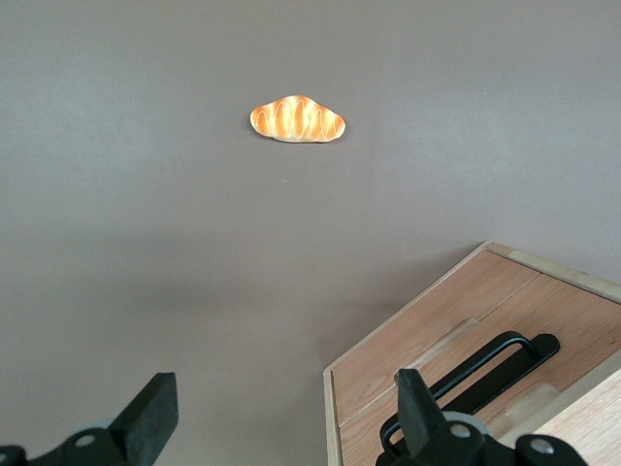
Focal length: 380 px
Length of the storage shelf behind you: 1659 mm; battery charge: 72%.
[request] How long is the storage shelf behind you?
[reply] 1659 mm
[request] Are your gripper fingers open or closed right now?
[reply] They are open, with a wide gap between them.
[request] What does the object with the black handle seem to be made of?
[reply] Wood
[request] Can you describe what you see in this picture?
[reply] A bread-shaped item with orange-brown stripes lies on a plain grey surface, with a wooden box-like object with a black handle at the lower right and two dark gripper fingers at the bottom edge.
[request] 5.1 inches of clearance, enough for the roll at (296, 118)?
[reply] yes
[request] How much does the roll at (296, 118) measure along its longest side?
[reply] 5.4 inches
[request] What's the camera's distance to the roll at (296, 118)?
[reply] 21.6 inches
